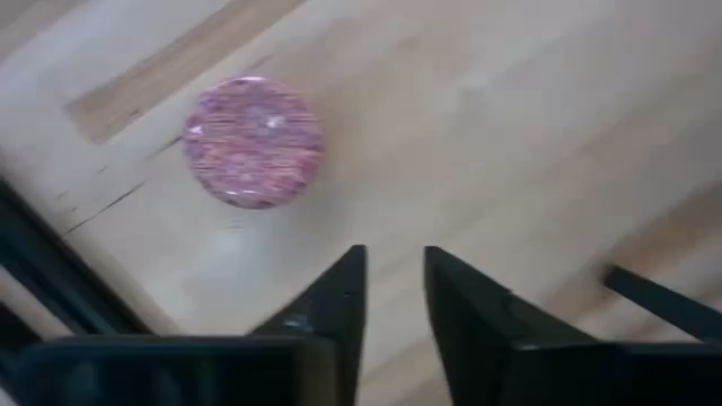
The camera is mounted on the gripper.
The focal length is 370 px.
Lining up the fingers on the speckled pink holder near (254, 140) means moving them 62 millimetres left and 26 millimetres up.
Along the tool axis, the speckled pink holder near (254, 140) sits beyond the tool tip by 75 millimetres.
